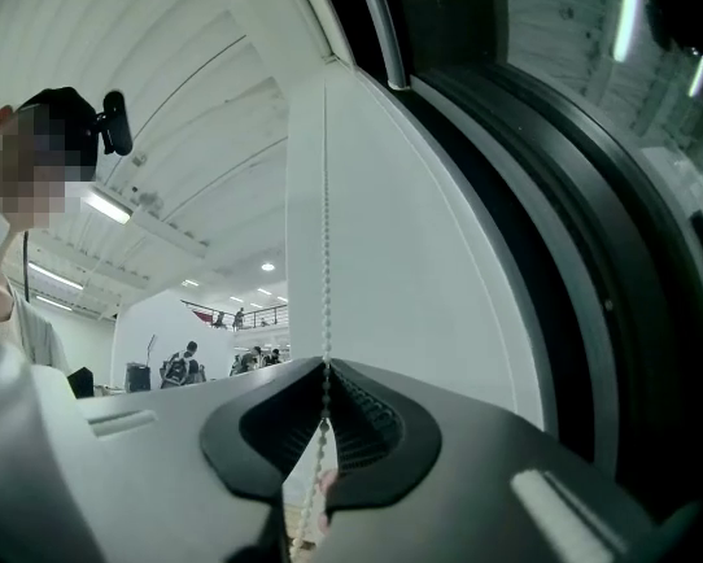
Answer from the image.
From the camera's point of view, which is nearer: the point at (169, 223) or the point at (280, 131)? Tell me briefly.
It looks like the point at (280, 131) is nearer.
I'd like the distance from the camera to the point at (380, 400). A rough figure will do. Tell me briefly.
7 centimetres, roughly.
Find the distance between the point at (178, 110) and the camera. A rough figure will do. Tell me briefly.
Roughly 69 centimetres.
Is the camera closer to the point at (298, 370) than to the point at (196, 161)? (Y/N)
Y
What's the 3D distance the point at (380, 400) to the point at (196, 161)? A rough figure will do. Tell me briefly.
It comes to 182 centimetres.
